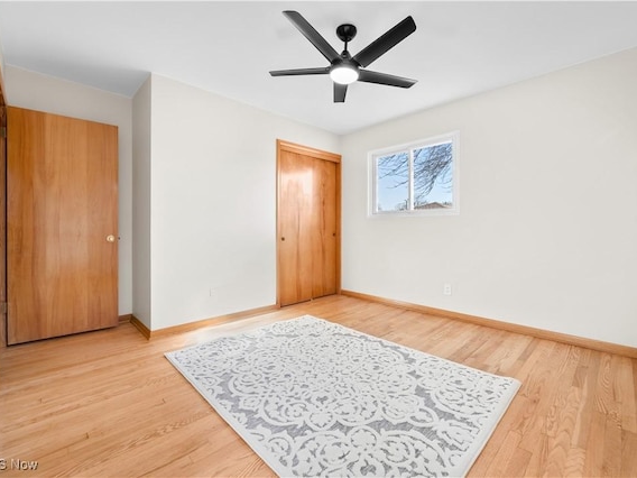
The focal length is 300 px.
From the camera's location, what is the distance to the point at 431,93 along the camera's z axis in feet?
10.4

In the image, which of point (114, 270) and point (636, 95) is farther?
point (114, 270)

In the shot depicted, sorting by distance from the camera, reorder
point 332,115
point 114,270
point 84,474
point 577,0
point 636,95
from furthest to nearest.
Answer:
point 332,115, point 114,270, point 636,95, point 577,0, point 84,474

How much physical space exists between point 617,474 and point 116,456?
87.0 inches

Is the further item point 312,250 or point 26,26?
point 312,250

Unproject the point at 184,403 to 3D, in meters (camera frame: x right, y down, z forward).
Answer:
(-0.80, 0.99, 1.82)

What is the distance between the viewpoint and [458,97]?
3.25 meters

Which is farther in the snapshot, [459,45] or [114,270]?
[114,270]

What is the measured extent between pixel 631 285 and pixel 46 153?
17.3 feet

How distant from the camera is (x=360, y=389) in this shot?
1882mm

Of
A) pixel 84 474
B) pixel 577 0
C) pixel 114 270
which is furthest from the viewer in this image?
pixel 114 270

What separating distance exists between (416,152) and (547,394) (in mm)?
2972

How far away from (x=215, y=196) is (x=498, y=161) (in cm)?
307

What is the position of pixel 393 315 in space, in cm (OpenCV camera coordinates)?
(92, 94, 355)

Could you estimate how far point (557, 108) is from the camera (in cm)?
262

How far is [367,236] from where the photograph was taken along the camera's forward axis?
438 centimetres

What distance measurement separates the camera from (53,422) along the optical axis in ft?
5.48

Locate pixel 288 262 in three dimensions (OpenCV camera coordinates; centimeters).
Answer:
(-39, 32, 412)

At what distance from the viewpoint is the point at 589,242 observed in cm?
245

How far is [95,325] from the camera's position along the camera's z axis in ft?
10.3

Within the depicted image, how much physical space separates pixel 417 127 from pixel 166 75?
287 centimetres

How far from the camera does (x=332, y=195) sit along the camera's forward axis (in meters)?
4.72

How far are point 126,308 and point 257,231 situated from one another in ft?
5.49
